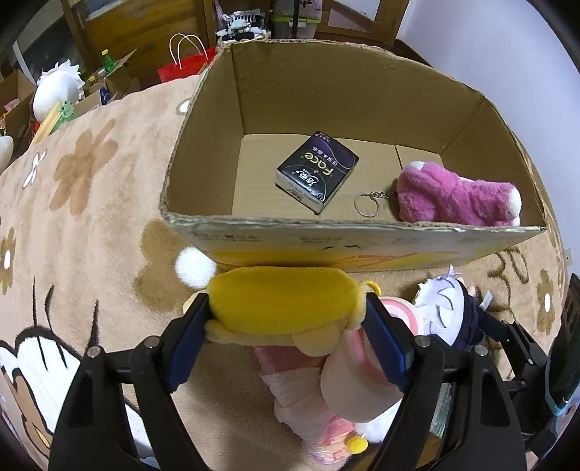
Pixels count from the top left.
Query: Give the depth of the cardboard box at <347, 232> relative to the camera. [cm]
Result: The cardboard box at <347, 232> sits about 7.1 cm away.
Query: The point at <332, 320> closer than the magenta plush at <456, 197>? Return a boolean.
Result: True
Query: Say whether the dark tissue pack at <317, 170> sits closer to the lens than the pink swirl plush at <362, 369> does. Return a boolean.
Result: False
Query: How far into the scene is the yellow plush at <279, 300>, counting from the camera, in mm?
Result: 95 mm or so.
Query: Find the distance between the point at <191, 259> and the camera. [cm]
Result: Estimated at 17.0 cm.
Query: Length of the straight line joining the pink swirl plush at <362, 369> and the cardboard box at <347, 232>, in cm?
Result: Around 7.4 cm.
